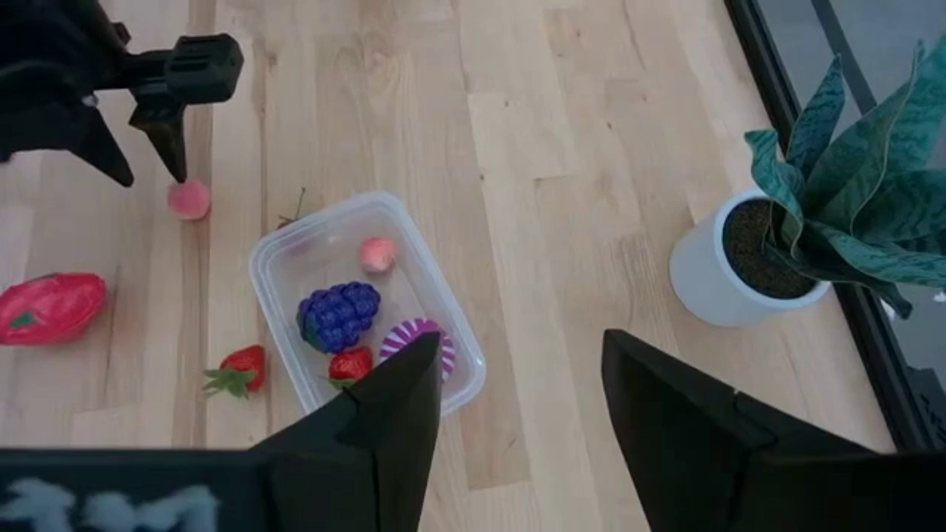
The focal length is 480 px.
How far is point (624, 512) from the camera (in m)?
0.354
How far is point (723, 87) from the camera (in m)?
0.487
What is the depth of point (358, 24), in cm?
47.6
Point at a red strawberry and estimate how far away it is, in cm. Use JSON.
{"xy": [238, 377], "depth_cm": 33.5}
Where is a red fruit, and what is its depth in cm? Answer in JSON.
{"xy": [50, 305], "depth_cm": 33.0}
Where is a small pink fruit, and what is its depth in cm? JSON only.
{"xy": [188, 194], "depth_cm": 38.3}
